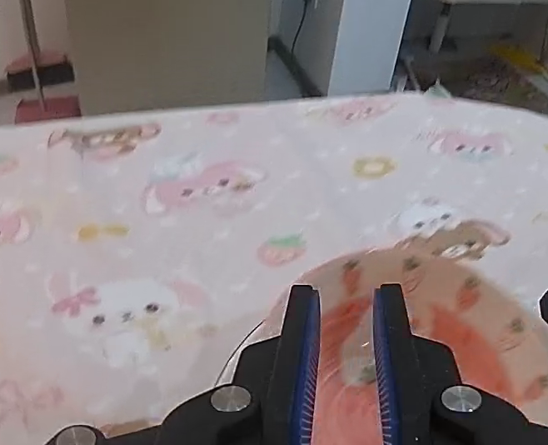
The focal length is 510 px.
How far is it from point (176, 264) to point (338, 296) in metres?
0.129

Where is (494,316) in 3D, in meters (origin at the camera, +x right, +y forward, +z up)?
(0.094, 0.205, -0.042)

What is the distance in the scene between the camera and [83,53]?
3.741 feet

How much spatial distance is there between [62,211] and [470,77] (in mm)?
1927

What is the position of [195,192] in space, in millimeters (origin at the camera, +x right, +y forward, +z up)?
(-57, 368, 21)

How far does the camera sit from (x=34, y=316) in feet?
0.944

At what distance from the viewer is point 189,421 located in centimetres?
7.7

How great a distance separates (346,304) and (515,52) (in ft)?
7.682

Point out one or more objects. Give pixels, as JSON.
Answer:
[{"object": "bowl", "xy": [483, 338]}]

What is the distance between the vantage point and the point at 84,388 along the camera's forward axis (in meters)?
0.260

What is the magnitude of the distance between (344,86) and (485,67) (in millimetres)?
812

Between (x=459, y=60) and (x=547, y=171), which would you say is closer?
(x=547, y=171)

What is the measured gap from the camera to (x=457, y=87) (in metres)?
1.855

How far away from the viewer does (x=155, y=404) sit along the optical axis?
25.9 centimetres

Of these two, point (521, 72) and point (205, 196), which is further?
point (521, 72)

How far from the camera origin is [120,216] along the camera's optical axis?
0.347 m

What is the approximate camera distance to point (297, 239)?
345 mm

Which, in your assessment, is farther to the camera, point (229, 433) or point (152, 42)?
point (152, 42)
